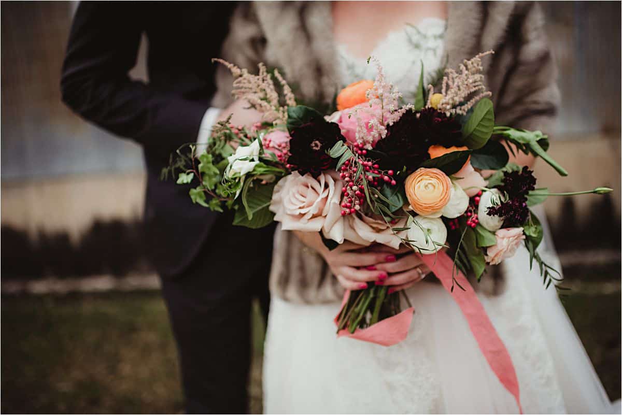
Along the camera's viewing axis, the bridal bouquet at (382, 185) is 79 centimeters out.
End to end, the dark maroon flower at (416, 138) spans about 10 centimeters.
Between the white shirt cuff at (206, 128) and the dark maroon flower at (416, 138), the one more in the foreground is the dark maroon flower.
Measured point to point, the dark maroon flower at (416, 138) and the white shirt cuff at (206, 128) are 33 centimeters apart.
